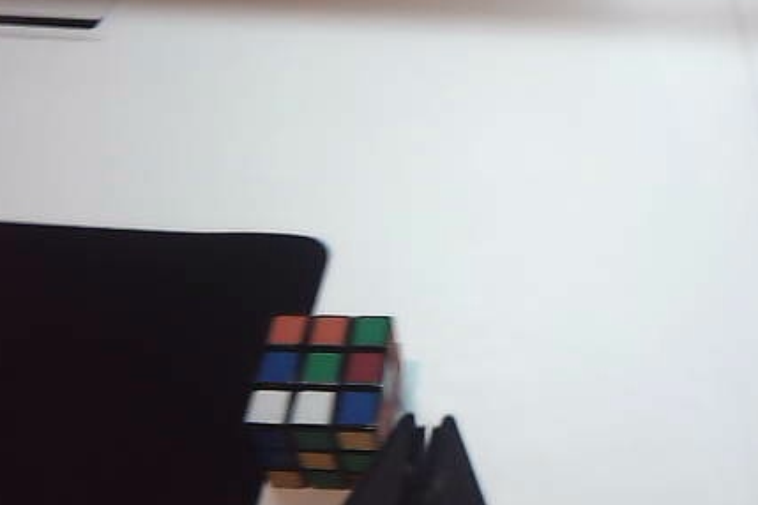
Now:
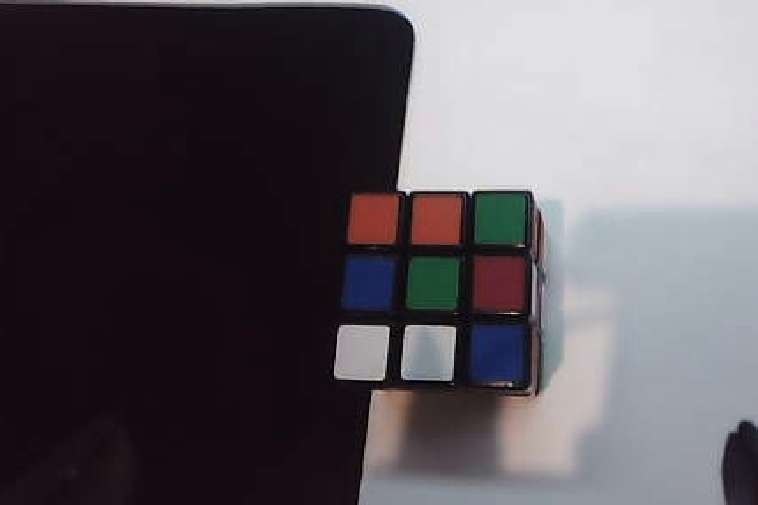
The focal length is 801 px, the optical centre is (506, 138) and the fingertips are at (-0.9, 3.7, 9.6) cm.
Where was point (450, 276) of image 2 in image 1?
[333, 363]
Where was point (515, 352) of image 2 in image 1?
[370, 407]
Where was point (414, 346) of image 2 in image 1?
[304, 404]
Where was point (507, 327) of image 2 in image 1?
[367, 393]
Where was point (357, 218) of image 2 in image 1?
[275, 330]
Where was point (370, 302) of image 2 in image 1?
[277, 378]
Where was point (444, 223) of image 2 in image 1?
[333, 333]
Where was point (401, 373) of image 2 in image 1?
[294, 419]
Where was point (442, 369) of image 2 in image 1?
[321, 418]
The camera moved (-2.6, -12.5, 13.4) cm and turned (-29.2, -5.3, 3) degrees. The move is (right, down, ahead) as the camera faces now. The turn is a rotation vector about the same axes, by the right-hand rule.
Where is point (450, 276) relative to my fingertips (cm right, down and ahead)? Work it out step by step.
Same point in image 1: (333, 363)
Lens distortion: small
Corrected for the turn = (333, 363) rotated by (29.2, 5.3, -3) degrees = (413, -48)
Shift in y = -48 - 276 = -324 px
Pixels from centre = -48 - 138 = -186 px
Depth = (focal length * move down - pixels from centre * move ahead) / shift = (801 * (-12.5) - (-186) * 13.4) / (-324) = (-10012.5 - (-2492.4)) / (-324) = -7520.1 / (-324) = 23.2 cm
Right of the camera = (x - centre x) * depth / focal length = (450 - 506) * 23.2 / 801 = -1.6 cm
Down from the camera = (y - centre y) * depth / focal length = (276 - 138) * 23.2 / 801 = 4.0 cm
From the fingertips = (right, down, depth) - fingertips = (-1.6, 4.0, 23.2) - (-0.9, 3.7, 9.6) = (-0.7, 0.3, 13.6) cm
Would the fingertips close on that exact spot? no
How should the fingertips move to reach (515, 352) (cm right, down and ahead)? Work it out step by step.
Same point in image 1: (370, 407)
Lens distortion: small
Corrected for the turn = (370, 407) rotated by (29.2, 5.3, -3) degrees = (453, -9)
Shift in y = -9 - 352 = -361 px
Pixels from centre = -9 - 138 = -147 px
Depth = (focal length * move down - pixels from centre * move ahead) / shift = (801 * (-12.5) - (-147) * 13.4) / (-361) = (-10012.5 - (-1969.8)) / (-361) = -8042.7 / (-361) = 22.3 cm
Right of the camera = (x - centre x) * depth / focal length = (515 - 506) * 22.3 / 801 = 0.3 cm
Down from the camera = (y - centre y) * depth / focal length = (352 - 138) * 22.3 / 801 = 6.0 cm
From the fingertips = (right, down, depth) - fingertips = (0.3, 6.0, 22.3) - (-0.9, 3.7, 9.6) = (1.2, 2.3, 12.7) cm
Would the fingertips close on that exact spot? no
